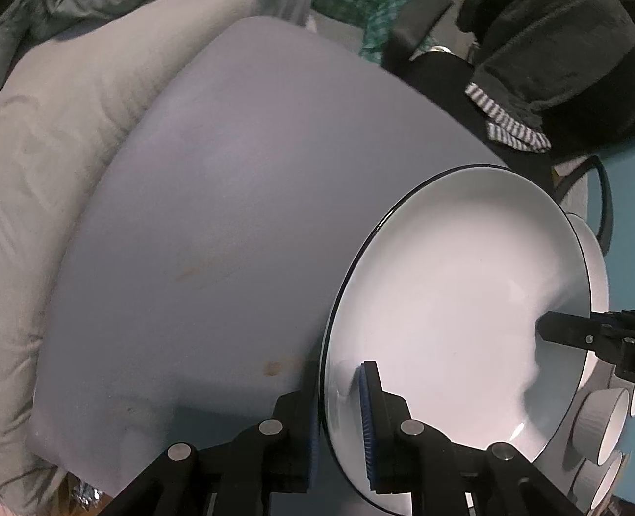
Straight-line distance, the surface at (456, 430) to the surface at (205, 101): 10.0 inches.
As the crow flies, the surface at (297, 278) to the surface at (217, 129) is 4.2 inches.
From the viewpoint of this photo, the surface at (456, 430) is 5.5 inches away.
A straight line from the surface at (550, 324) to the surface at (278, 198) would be 7.4 inches long.
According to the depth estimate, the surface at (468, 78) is 20.8 inches from the camera.
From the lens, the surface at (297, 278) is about 6.8 inches away.
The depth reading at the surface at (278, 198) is 6.9 inches.
